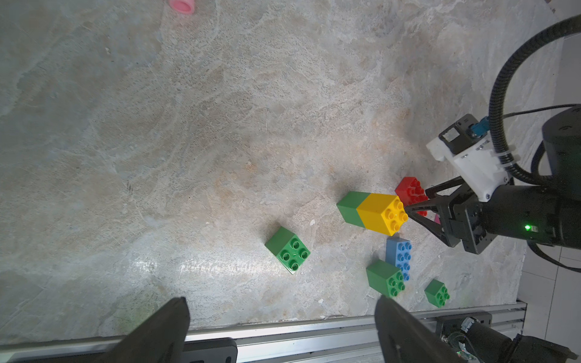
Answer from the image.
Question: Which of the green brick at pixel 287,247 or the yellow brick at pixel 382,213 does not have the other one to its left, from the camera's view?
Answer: the green brick

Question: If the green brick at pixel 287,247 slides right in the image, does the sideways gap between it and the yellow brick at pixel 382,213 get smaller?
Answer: yes

